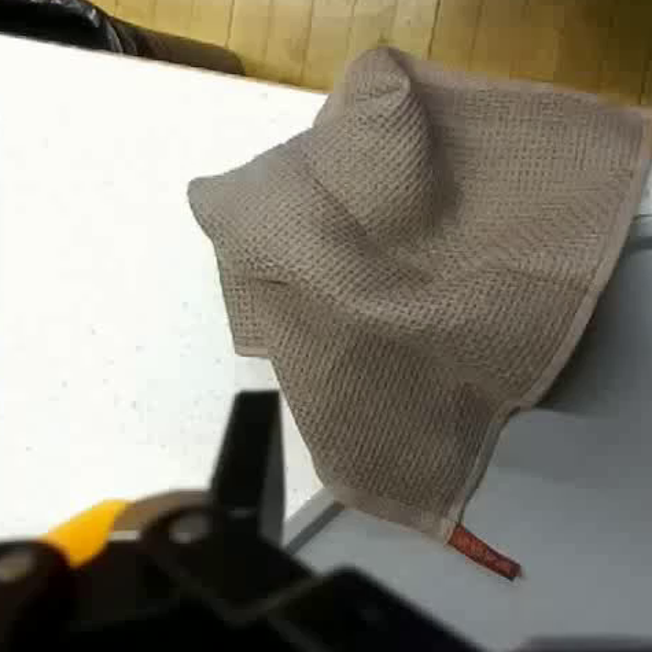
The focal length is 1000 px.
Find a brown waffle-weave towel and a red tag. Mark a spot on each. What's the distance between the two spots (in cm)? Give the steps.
Brown waffle-weave towel: pixel (419, 229), depth ≈ 53.4 cm
Red tag: pixel (468, 545), depth ≈ 59.6 cm
Difference across the image ≈ 18.6 cm
Depth difference = 59.6 - 53.4 = 6.2 cm
Distance = √(difference across the image² + depth difference²) = √(18.6² + 6.2²) = 19.6 cm
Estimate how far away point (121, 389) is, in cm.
62.4
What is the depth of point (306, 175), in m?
0.519
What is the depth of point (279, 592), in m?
0.098
